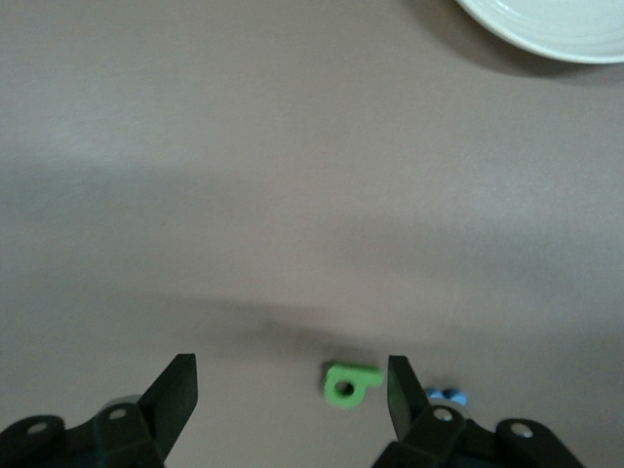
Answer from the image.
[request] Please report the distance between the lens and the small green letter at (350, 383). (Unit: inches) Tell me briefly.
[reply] I'd estimate 8.7 in.
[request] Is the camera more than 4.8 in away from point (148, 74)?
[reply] Yes
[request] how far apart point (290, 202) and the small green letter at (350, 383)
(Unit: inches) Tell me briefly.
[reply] Looks like 4.4 in.
